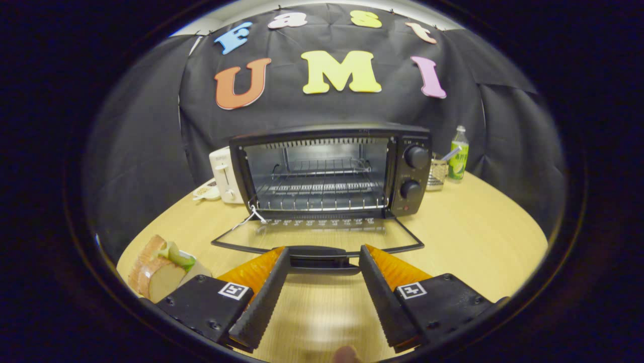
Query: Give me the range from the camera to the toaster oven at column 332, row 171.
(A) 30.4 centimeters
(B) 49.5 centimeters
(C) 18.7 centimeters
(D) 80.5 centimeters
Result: (B)
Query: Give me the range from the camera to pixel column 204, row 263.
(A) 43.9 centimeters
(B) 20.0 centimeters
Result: (B)
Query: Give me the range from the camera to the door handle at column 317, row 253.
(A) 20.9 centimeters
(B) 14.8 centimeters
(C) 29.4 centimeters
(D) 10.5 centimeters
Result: (B)
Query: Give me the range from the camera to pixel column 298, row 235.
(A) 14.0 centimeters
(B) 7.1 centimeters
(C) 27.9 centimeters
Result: (C)
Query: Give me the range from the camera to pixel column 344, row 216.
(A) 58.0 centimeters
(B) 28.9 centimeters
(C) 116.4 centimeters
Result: (B)
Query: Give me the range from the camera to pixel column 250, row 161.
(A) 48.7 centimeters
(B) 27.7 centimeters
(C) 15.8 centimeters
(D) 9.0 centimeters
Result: (B)
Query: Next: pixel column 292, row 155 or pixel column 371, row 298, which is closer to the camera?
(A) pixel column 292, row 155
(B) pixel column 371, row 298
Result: (B)
